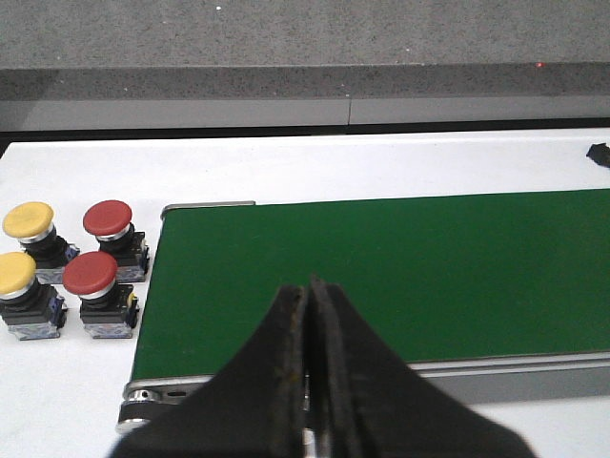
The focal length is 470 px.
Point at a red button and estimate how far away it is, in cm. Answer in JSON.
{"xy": [109, 217], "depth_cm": 37.9}
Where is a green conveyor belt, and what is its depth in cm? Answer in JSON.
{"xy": [460, 277], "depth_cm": 34.6}
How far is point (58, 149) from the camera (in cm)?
55.7
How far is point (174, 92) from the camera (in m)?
0.532
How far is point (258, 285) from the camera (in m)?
0.341
